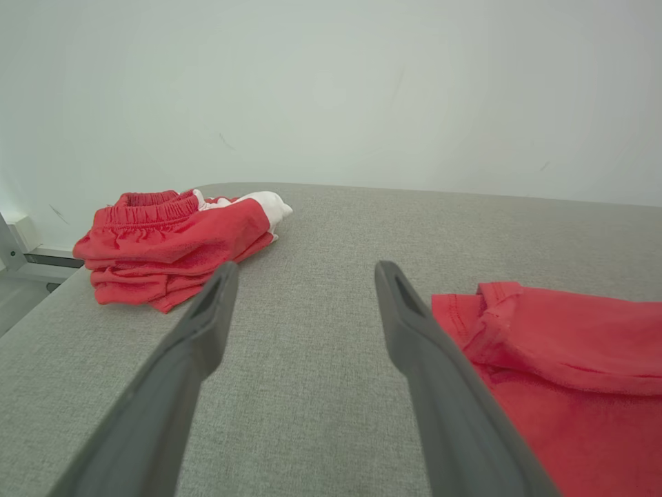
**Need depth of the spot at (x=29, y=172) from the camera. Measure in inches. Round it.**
28 inches

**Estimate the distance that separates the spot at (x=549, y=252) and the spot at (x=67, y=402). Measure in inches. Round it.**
16 inches

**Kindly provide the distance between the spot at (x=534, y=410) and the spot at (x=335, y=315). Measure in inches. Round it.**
5 inches

